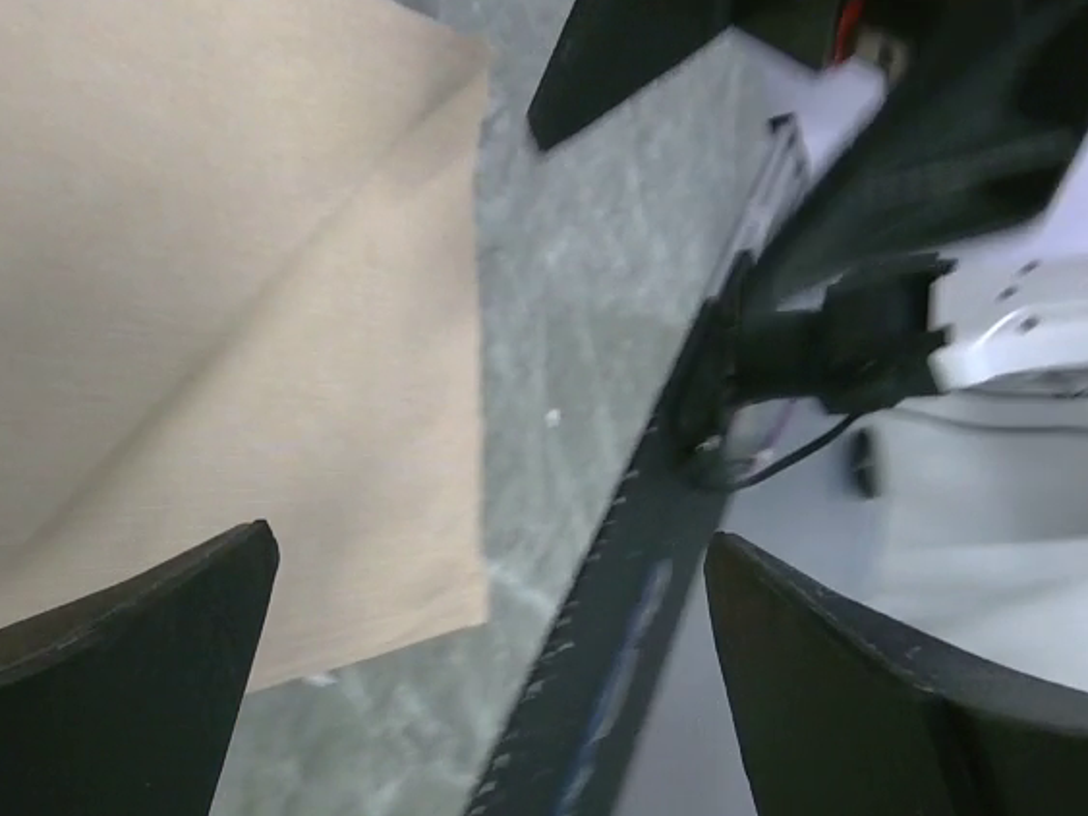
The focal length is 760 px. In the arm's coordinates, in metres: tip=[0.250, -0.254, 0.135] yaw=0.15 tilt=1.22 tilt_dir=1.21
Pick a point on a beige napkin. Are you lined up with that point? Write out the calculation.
Beige napkin: pixel (190, 242)
Where the gripper would land if it went straight down: (163, 533)
Offset right in the picture ~ 0.001 m
Offset up in the picture ~ 0.089 m
Picture right, in the arm's axes = (cos(yaw), sin(yaw)) = (cos(0.15), sin(0.15)) = (0.989, 0.149)
Picture up, in the arm's axes = (-sin(yaw), cos(yaw)) = (-0.149, 0.989)
Move = offset right * picture right + offset up * picture up = 0.001 * (0.989, 0.149) + 0.089 * (-0.149, 0.989) = (-0.012, 0.088) m
Target = tip + move = (0.250, -0.254) + (-0.012, 0.088) = (0.238, -0.166) m
Distance to move = sqrt((-0.012)**2 + 0.088**2) = 0.089 m
Lined up (within 0.02 m)? 0.089 >= 0.02, so no
